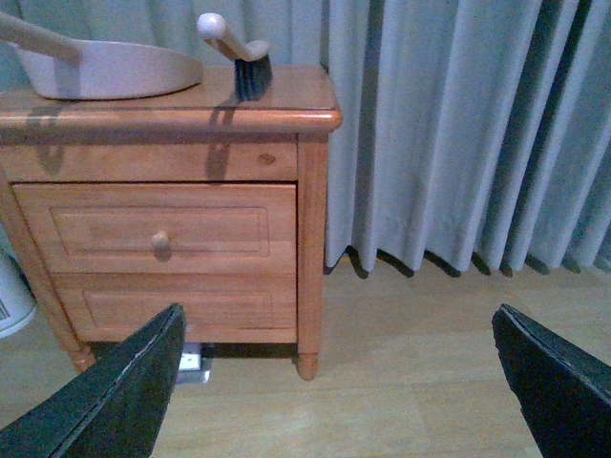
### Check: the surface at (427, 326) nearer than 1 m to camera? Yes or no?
Yes

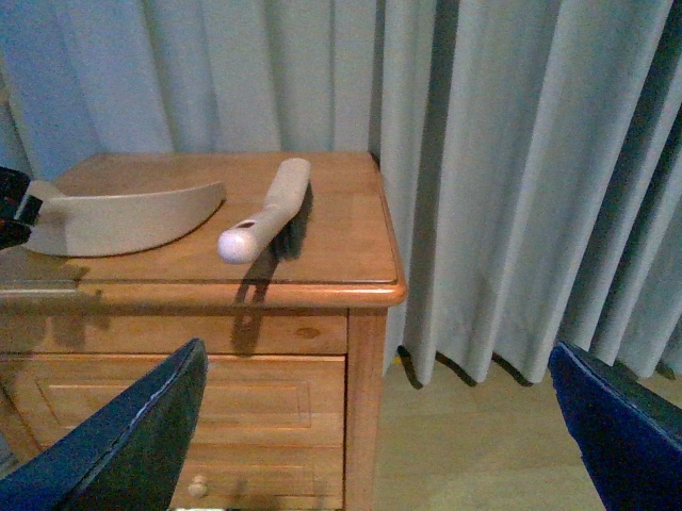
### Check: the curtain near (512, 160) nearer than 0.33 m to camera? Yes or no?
No

